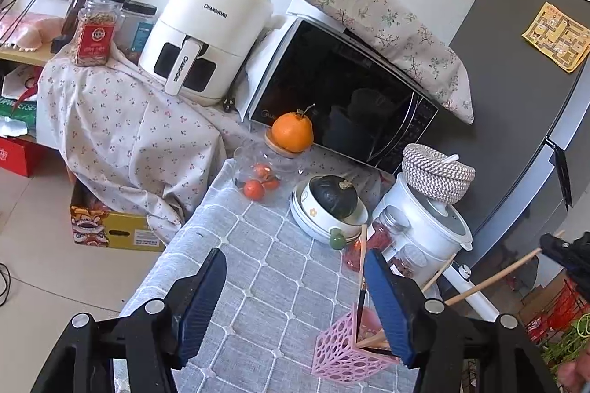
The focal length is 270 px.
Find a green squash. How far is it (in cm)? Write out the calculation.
Pixel: (332, 191)
Edge pixels: (317, 177), (354, 210)
Size in the image = sqrt((354 - 317)^2 + (210 - 177)^2) = 50 px
Physical size ≈ 10.5 cm
Depth = focal length * physical size / size in the image = 270 * 10.5 / 50 = 56.7 cm
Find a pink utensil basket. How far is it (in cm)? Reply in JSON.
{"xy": [340, 361], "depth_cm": 28.3}
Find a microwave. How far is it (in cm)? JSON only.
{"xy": [367, 109], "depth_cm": 62.0}
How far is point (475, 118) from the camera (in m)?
0.721
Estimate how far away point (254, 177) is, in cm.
55.1
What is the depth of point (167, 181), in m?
0.602
